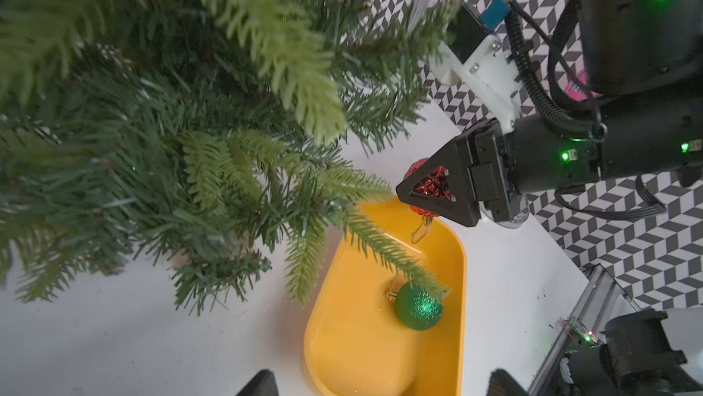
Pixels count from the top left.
Question: Find: distance between gripper tips and the tree at (153, 78). No need to be exact.
Answer: Around 5 in.

Question: how far do the fingers have to go forward to get to the red ornament at (432, 186)
No need to be exact.
Answer: Around 7 in.

Question: Which way must you shift to be aligned with the red ornament at (432, 186): left or right?
Answer: Right.

